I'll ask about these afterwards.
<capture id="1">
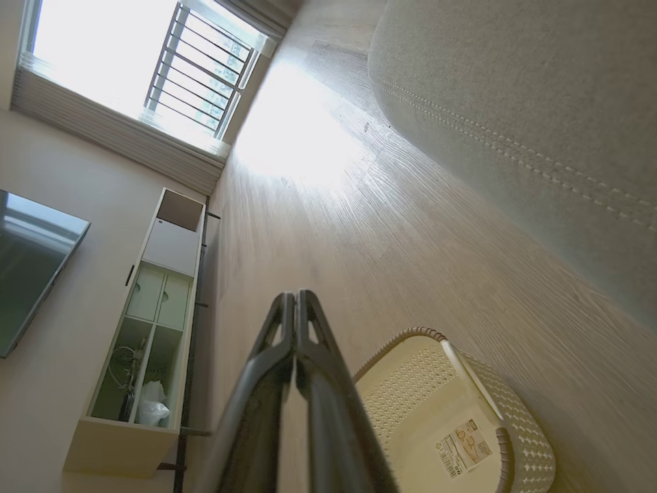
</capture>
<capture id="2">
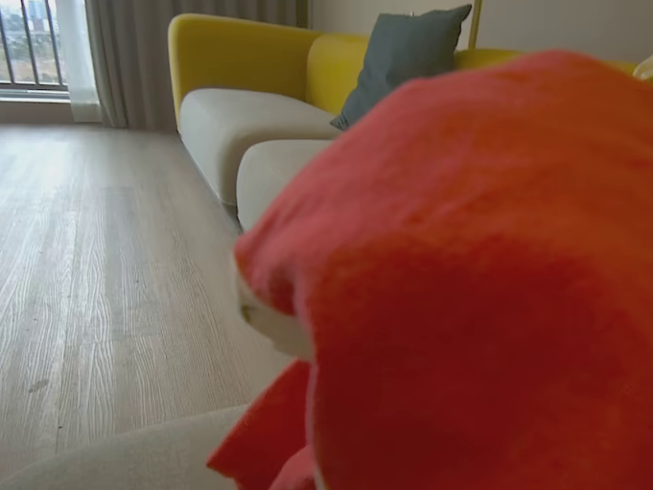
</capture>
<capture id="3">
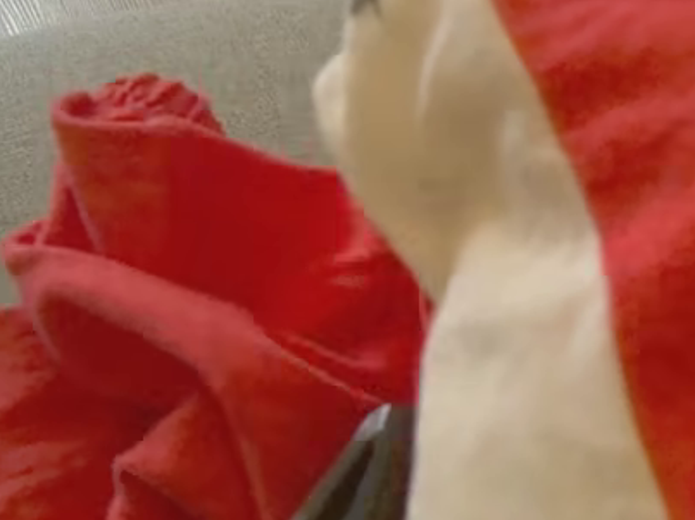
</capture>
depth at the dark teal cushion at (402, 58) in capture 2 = 1.43 m
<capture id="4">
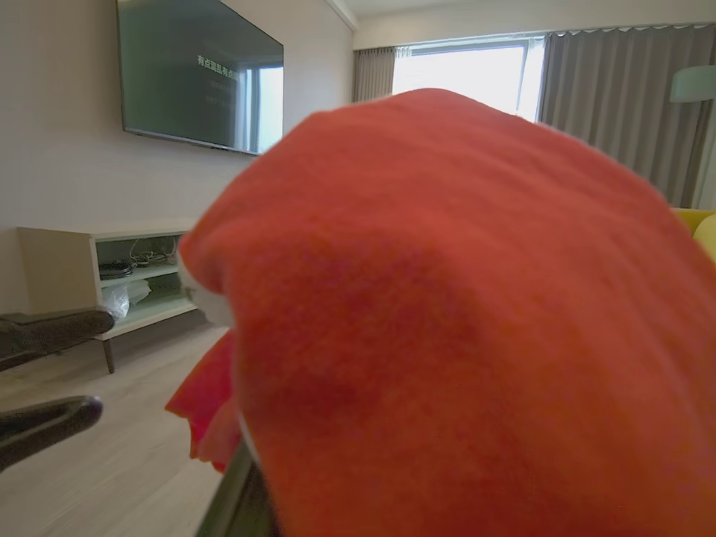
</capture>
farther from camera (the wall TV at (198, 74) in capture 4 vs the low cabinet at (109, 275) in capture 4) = the wall TV
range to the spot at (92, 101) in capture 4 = 1.37 m
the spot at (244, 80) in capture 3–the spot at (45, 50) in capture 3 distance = 0.08 m
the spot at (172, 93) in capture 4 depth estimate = 1.61 m
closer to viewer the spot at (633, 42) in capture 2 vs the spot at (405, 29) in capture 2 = the spot at (633, 42) in capture 2
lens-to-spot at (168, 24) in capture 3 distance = 0.33 m
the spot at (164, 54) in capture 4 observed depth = 1.55 m
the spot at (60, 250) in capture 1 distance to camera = 1.83 m
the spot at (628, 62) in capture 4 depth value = 2.91 m
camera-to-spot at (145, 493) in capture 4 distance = 0.77 m
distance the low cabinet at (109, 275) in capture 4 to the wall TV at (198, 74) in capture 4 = 1.10 m
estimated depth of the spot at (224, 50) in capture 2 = 2.44 m
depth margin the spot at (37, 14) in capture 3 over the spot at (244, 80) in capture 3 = 0.66 m
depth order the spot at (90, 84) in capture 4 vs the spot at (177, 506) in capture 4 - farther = the spot at (90, 84) in capture 4
